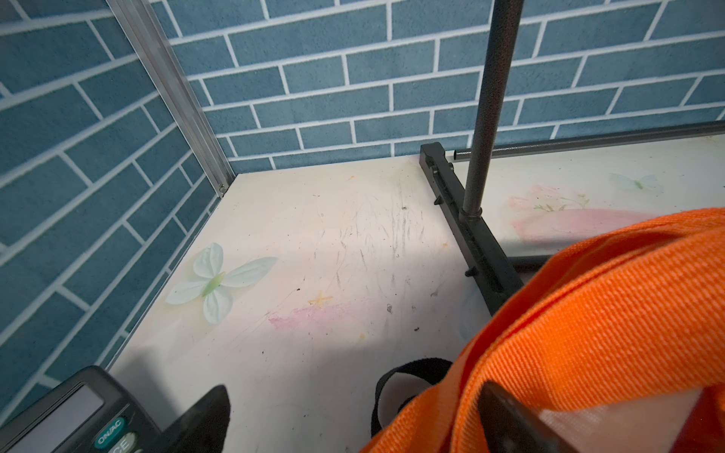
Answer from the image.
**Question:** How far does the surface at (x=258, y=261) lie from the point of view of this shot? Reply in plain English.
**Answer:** About 28.1 cm from the camera.

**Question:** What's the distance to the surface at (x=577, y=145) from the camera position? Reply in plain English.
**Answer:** It's roughly 34.2 cm from the lens.

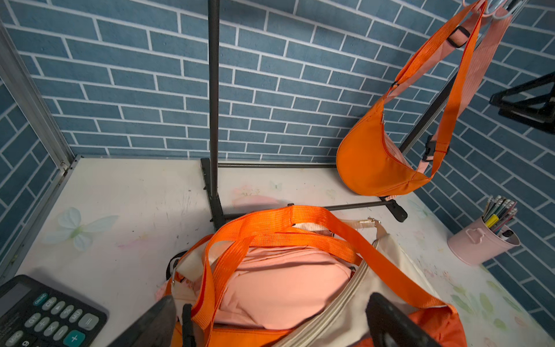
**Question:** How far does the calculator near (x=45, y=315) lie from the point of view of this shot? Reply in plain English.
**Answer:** About 28.3 cm from the camera.

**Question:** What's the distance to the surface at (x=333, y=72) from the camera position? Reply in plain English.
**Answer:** It's roughly 56.6 cm from the lens.

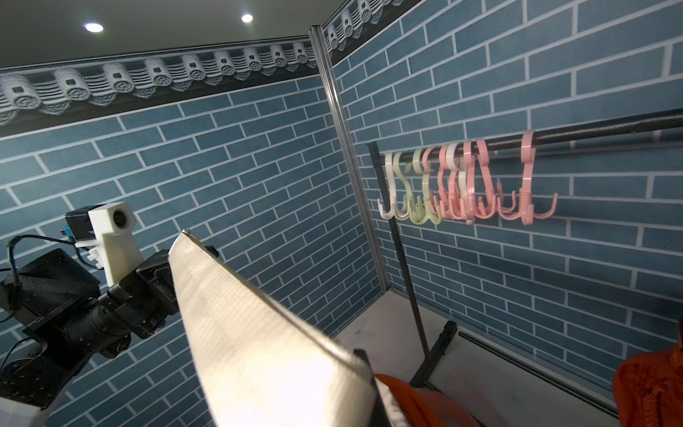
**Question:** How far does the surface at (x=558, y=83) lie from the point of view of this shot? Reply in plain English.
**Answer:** About 41.0 cm from the camera.

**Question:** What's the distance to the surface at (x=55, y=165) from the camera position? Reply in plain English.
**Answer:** It's roughly 52.8 cm from the lens.

